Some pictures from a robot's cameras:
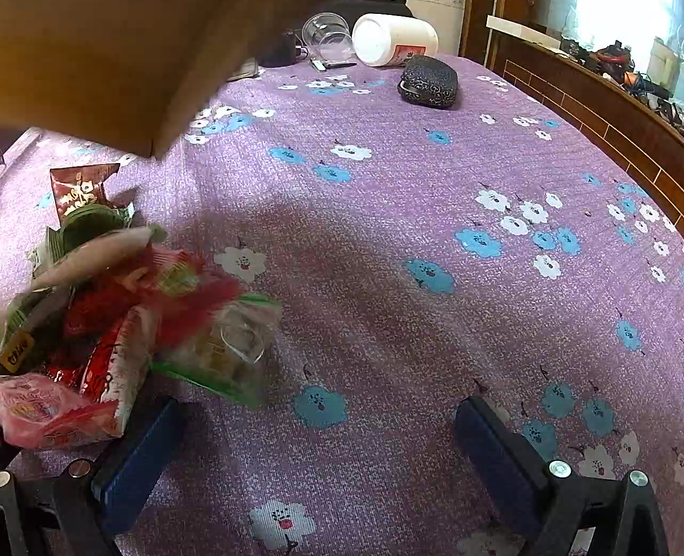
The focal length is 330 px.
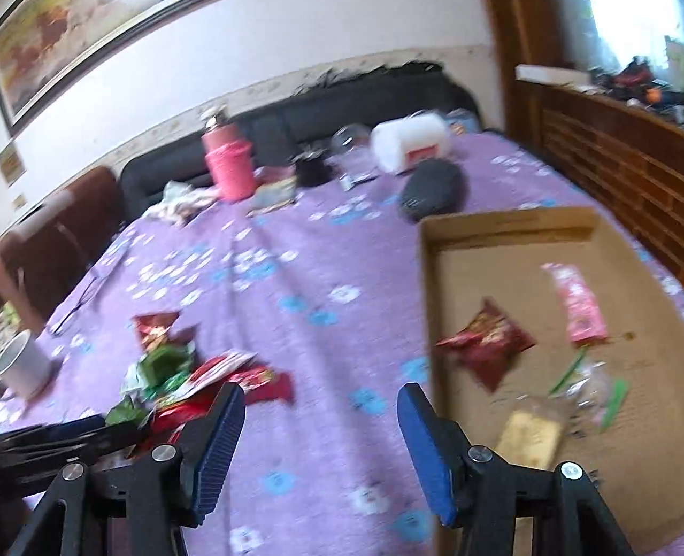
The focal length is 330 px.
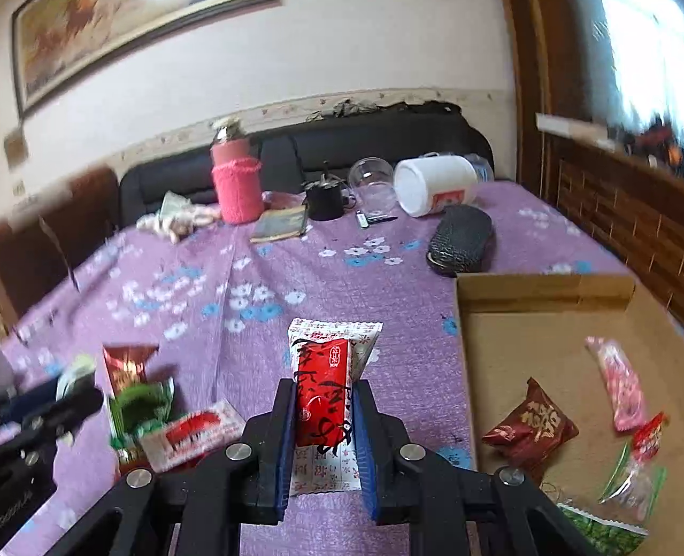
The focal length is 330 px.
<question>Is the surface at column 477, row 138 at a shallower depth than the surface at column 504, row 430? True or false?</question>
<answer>False.</answer>
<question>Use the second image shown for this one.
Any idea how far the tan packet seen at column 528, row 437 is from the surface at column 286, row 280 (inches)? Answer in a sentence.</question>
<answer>A straight line from the tan packet seen at column 528, row 437 to the surface at column 286, row 280 would be 10.4 inches long.</answer>
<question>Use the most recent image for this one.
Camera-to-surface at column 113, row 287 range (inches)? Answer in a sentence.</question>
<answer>The z-distance from the camera to the surface at column 113, row 287 is 16.4 inches.</answer>
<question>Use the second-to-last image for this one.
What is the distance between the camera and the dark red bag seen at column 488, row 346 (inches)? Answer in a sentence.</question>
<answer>Along the camera's viewing axis, the dark red bag seen at column 488, row 346 is 7.5 inches out.</answer>
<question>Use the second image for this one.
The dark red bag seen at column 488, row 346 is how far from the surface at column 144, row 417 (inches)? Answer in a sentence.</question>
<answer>Measured in 3D, the distance from the surface at column 144, row 417 to the dark red bag seen at column 488, row 346 is 10.0 inches.</answer>
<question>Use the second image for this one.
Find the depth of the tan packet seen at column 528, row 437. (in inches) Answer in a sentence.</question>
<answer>Seen from the camera, the tan packet seen at column 528, row 437 lies at a depth of 5.9 inches.</answer>
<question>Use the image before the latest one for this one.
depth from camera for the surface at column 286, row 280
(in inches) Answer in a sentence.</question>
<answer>The camera's distance to the surface at column 286, row 280 comes out to 13.3 inches.</answer>
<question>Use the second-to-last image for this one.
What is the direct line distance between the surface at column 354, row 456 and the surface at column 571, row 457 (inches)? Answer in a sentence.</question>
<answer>The Euclidean distance from the surface at column 354, row 456 to the surface at column 571, row 457 measures 5.4 inches.</answer>
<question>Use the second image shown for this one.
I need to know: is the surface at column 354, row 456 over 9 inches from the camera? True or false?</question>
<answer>False.</answer>
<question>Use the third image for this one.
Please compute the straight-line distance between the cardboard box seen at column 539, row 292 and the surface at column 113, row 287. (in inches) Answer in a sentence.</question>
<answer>The distance of the cardboard box seen at column 539, row 292 from the surface at column 113, row 287 is about 21.8 inches.</answer>
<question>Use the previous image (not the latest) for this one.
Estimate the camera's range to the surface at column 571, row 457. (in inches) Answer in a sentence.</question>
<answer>The depth at the surface at column 571, row 457 is 5.4 inches.</answer>
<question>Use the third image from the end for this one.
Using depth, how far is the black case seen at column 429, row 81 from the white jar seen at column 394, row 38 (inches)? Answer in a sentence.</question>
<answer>Taking depth into account, the black case seen at column 429, row 81 and the white jar seen at column 394, row 38 are 5.9 inches apart.</answer>
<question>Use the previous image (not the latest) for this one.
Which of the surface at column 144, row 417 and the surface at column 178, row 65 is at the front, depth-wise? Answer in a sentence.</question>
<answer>Looking at the surface at column 144, row 417 and the surface at column 178, row 65, what sits nearer the lens is the surface at column 144, row 417.</answer>
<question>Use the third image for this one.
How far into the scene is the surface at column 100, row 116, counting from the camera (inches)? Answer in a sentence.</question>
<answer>The distance from the camera to the surface at column 100, row 116 is 54.7 inches.</answer>
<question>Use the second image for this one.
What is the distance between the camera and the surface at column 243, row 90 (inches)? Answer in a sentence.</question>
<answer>From where the picture was taken, the surface at column 243, row 90 is about 57.4 inches away.</answer>
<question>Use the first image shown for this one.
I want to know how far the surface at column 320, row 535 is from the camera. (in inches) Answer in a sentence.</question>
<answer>The surface at column 320, row 535 sits 3.2 inches from the camera.</answer>
